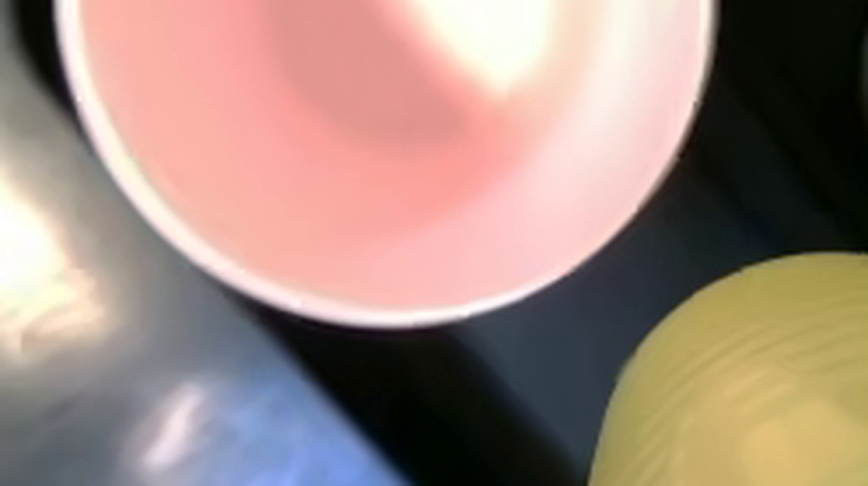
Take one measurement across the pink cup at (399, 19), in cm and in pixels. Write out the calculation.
True size ≈ 7.7 cm
Edges: (54, 19), (715, 19)
Size in pixels = 715 − 54 = 661 px
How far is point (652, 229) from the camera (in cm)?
23.4
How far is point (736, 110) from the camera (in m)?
0.229
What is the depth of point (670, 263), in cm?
23.6
